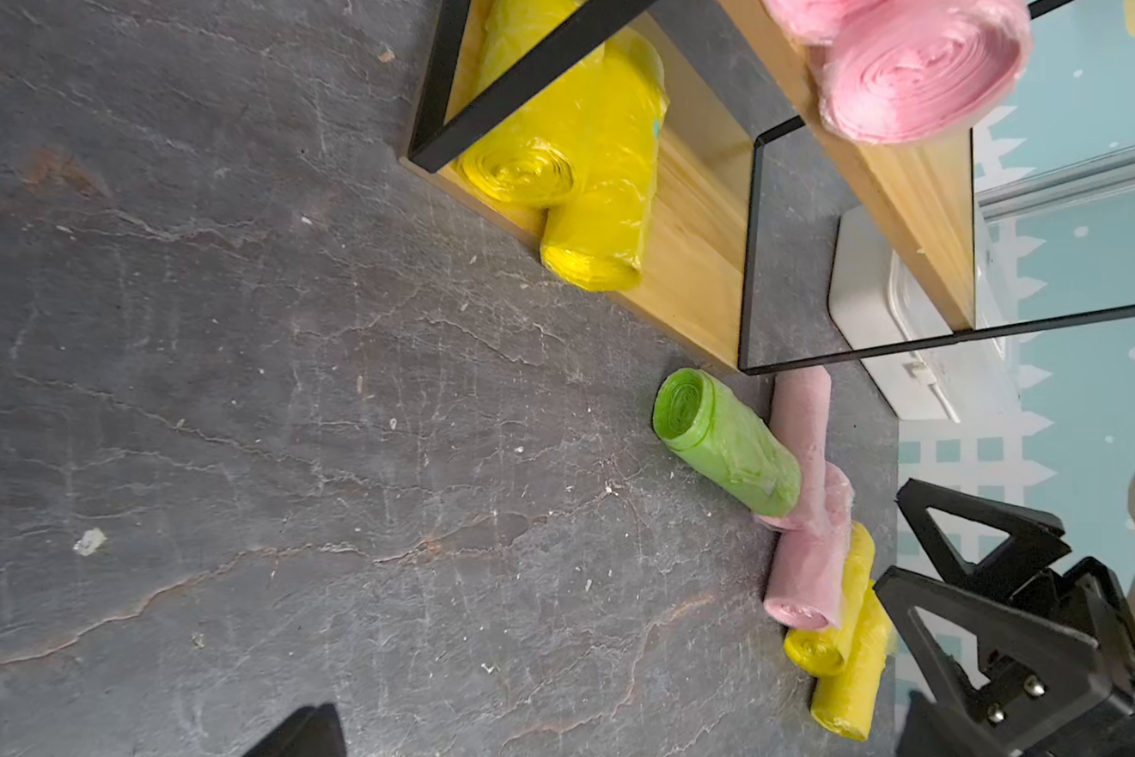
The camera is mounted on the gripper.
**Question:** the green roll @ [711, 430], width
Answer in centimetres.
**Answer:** 5.3

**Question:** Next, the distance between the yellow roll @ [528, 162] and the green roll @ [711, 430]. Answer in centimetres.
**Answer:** 19.0

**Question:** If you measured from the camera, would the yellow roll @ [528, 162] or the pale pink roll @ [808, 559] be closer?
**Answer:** yellow roll

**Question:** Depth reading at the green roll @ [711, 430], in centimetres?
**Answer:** 37.3

